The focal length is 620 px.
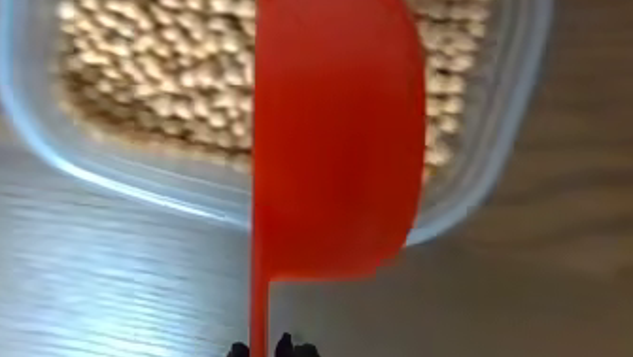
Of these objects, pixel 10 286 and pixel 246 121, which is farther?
pixel 10 286

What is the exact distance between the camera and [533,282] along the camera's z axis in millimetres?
285

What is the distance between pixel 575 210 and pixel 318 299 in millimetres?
118

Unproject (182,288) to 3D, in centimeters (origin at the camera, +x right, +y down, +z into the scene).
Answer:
(-6.3, 5.1, 28.0)

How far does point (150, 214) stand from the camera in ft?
0.885

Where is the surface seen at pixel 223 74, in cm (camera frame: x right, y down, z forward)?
(-3.2, -3.5, 20.8)

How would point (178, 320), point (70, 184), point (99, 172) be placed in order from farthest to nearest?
point (178, 320) > point (70, 184) > point (99, 172)

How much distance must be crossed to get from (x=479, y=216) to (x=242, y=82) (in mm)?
126

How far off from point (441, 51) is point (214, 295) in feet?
0.497

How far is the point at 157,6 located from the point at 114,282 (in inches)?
5.40

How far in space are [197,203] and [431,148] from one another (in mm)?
78

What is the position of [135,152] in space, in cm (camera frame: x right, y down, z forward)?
(-6.2, -0.9, 20.2)

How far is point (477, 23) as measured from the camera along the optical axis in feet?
0.642

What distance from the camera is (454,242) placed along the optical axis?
27.8cm

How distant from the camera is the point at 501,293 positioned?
28.6 cm

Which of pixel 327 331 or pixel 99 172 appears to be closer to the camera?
pixel 99 172

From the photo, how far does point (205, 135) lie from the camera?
21.1 cm

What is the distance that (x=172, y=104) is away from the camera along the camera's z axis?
0.682ft

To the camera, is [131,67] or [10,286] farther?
[10,286]

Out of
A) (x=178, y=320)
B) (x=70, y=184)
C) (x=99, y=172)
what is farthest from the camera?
(x=178, y=320)

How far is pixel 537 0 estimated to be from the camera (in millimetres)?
183

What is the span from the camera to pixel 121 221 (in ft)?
0.885

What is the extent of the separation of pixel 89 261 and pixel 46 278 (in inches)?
0.92
